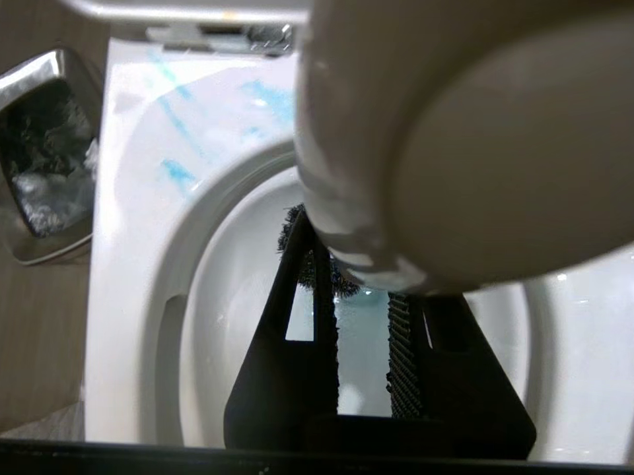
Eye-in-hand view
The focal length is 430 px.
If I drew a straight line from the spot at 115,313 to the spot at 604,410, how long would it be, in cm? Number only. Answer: 34
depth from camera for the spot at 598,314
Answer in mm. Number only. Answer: 265
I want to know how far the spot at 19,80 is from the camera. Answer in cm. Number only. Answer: 49
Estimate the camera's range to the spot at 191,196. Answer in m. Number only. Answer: 0.31
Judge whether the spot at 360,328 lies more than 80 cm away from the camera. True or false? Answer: false
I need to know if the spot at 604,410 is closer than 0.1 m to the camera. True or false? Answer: false
